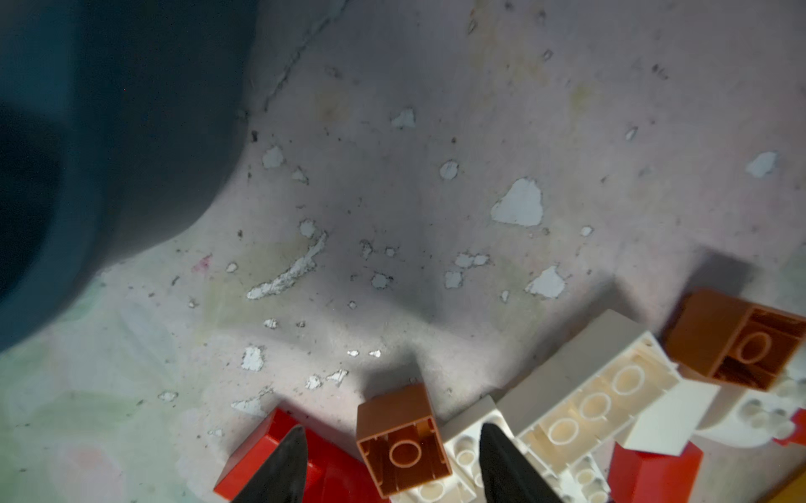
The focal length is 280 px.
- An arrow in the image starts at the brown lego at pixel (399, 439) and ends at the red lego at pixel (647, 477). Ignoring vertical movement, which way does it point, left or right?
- right
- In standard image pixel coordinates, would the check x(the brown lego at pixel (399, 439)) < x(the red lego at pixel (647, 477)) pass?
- yes
